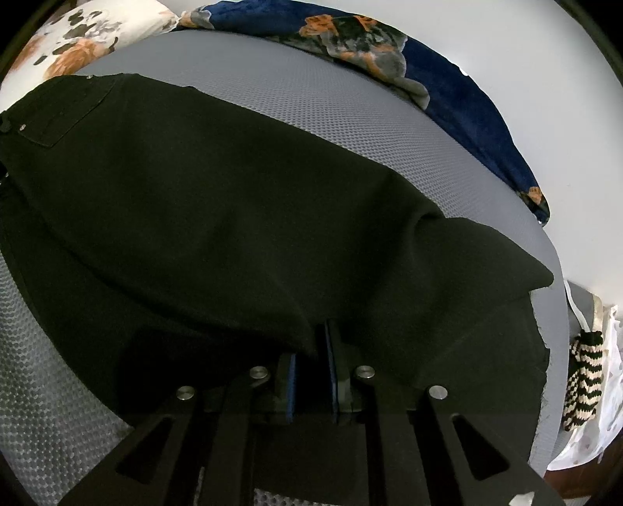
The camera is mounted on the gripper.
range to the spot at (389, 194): 16.1 cm
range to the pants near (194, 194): 12.4 cm
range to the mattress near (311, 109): 22.1 cm
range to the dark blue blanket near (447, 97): 28.5 cm
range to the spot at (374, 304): 12.5 cm
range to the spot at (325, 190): 15.2 cm
